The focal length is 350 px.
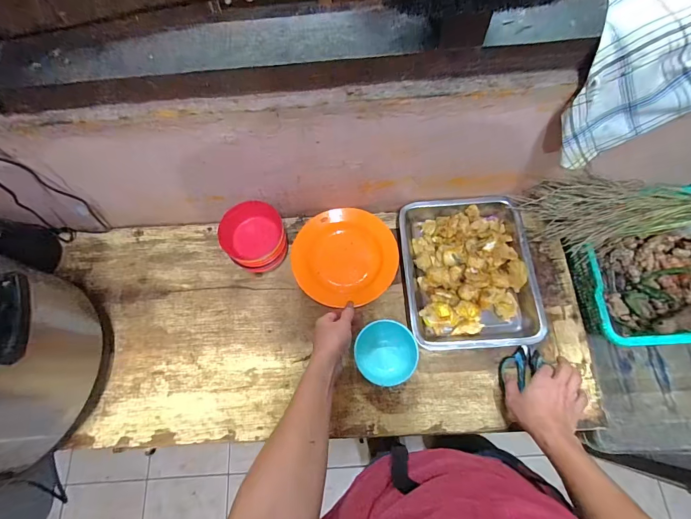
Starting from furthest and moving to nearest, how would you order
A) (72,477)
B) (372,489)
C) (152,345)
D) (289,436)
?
(72,477) → (152,345) → (372,489) → (289,436)

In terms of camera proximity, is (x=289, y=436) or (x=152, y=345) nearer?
(x=289, y=436)

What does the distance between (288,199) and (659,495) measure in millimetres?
1548

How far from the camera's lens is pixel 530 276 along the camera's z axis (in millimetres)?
678

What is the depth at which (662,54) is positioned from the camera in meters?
0.436

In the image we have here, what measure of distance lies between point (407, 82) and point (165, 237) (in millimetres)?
599

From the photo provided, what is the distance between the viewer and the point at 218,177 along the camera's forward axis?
65.1 centimetres

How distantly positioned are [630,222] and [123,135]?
0.889m

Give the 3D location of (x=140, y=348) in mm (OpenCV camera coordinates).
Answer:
(-407, 175, 702)

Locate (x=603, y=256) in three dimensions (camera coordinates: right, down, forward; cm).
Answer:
(54.8, -0.7, 75.1)

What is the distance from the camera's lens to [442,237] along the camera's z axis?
72.1cm

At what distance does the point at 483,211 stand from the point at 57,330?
81.6cm

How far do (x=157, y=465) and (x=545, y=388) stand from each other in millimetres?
1355

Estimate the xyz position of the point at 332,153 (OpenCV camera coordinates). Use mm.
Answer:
(-22, -178, 597)

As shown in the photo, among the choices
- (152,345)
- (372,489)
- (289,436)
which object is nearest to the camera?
(289,436)

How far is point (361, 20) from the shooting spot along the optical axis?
457mm

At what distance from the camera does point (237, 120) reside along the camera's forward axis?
1.669ft

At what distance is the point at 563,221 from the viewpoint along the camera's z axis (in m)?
0.704

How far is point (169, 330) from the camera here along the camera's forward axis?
0.716m

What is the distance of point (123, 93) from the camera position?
0.477m

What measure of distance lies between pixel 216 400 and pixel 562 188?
30.44 inches

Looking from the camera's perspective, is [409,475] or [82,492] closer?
[409,475]

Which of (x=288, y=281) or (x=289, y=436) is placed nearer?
(x=289, y=436)
